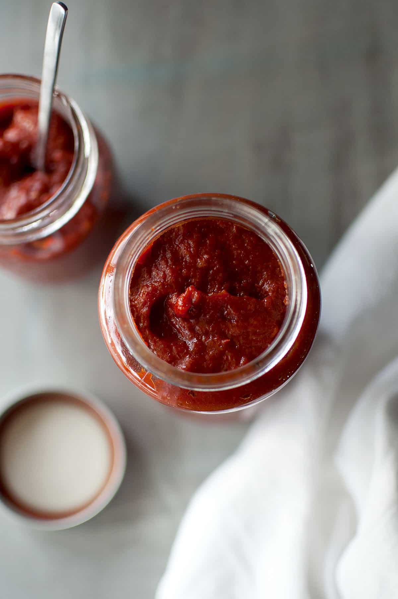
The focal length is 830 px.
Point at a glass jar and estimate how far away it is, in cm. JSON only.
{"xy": [222, 382], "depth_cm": 27.8}
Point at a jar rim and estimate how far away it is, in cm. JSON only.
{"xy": [228, 213], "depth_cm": 30.1}
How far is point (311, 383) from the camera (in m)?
0.37
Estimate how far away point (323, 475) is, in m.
0.37
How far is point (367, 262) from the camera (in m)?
0.36
